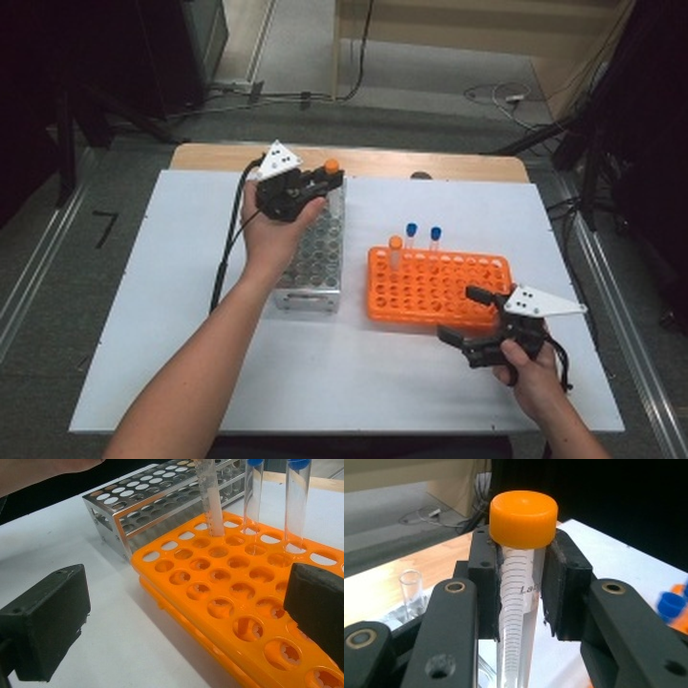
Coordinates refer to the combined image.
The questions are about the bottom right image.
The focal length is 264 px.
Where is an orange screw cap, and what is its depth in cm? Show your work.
Pixel: (522, 520)
Edge pixels: (489, 519), (556, 519)
Apparent span = 556 - 489 = 67 px
Actual span: about 2.3 cm
Distance from the camera = focal length * actual span / apparent span = 264 * 2.3 / 67 = 9.1 cm
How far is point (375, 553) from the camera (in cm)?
150.4
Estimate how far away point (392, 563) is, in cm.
40.0
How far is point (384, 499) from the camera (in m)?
2.110
